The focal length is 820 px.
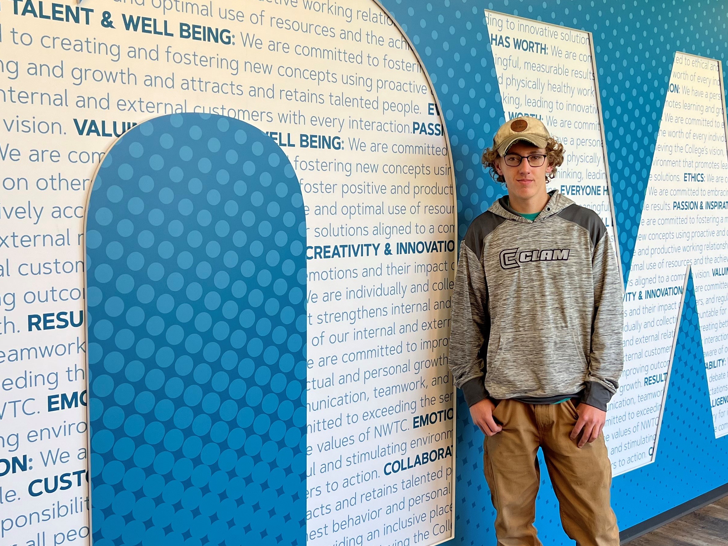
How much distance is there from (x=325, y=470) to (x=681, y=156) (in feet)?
7.25

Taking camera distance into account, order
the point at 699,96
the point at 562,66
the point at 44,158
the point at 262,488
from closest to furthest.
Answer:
the point at 44,158, the point at 262,488, the point at 562,66, the point at 699,96

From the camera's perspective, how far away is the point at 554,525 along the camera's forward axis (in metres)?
3.20

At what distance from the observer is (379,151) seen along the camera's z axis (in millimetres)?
2569

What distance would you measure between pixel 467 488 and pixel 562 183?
3.89 feet

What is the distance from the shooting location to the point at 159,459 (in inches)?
85.9

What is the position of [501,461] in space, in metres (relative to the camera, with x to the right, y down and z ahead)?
(0.45, 0.62, 2.66)

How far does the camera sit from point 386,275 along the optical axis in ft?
8.60

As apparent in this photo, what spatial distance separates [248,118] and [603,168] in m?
1.62

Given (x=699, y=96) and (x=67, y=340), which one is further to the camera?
(x=699, y=96)

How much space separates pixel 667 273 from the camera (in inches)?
141

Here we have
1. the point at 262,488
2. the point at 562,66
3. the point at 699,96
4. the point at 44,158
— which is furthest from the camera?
the point at 699,96

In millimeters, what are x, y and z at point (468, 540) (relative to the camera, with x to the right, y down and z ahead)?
(376, 958, 2920)

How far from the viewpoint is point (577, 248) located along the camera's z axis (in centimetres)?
257

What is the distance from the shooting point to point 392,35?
2568mm

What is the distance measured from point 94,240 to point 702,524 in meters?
3.02

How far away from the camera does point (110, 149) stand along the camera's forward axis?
206cm

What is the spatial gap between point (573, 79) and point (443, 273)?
38.8 inches

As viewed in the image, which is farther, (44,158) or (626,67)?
(626,67)

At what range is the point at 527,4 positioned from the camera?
2932 millimetres

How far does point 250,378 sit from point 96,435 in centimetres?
44

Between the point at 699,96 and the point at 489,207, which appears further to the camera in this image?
the point at 699,96

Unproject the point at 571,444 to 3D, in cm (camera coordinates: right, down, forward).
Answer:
(67, 56, 260)
